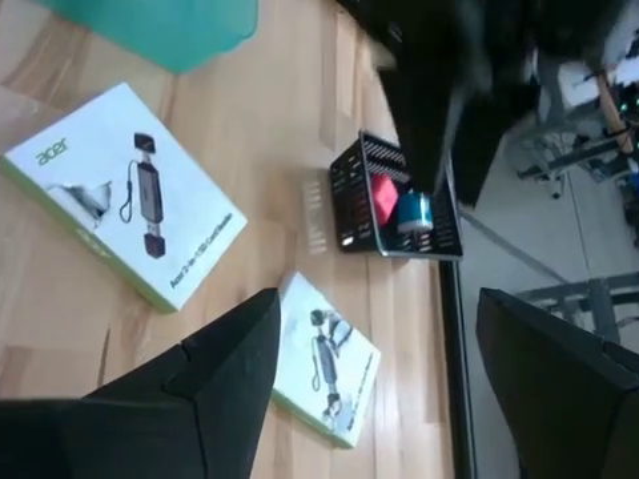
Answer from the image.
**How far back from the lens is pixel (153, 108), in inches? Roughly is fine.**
That's 12 inches.

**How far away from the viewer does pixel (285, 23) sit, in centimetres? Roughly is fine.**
That's 42 centimetres.

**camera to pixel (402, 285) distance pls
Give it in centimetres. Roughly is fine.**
45 centimetres from the camera.

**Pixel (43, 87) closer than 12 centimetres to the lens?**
No.

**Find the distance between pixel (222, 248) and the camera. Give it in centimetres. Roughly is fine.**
I'd estimate 29 centimetres.

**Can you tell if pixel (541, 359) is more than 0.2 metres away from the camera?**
No.

